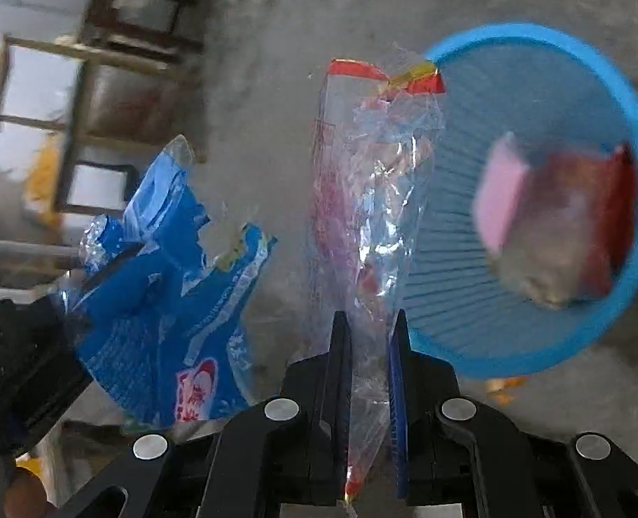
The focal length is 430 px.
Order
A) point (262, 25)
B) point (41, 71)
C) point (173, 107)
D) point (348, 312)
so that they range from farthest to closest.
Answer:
point (41, 71), point (173, 107), point (262, 25), point (348, 312)

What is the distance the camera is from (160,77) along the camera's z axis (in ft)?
4.466

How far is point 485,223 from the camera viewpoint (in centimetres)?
36.0

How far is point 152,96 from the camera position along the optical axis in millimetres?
1384

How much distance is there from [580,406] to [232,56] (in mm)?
1131

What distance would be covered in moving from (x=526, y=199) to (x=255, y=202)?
0.652 metres

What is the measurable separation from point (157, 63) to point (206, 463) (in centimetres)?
141.5

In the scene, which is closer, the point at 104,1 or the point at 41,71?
the point at 104,1

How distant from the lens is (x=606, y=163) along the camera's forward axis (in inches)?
10.91

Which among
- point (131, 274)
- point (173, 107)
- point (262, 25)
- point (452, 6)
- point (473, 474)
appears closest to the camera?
point (473, 474)

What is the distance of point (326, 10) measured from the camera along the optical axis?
75.9 centimetres

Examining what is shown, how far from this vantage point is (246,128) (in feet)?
3.168

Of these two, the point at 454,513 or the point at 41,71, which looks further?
the point at 41,71

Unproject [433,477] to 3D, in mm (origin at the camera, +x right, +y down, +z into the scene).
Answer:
(18, 37, 64)

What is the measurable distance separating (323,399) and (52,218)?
2.235 m

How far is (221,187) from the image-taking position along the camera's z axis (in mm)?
1044

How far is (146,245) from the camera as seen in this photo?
0.540 ft

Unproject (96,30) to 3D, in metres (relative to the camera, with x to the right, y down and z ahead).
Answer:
(-0.709, -0.666, 1.057)

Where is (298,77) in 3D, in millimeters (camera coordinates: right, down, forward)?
(-48, -363, 815)

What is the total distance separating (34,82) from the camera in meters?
1.768

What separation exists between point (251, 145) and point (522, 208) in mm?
720

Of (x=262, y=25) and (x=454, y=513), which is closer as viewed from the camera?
(x=454, y=513)

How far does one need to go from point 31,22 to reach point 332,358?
208.0 cm
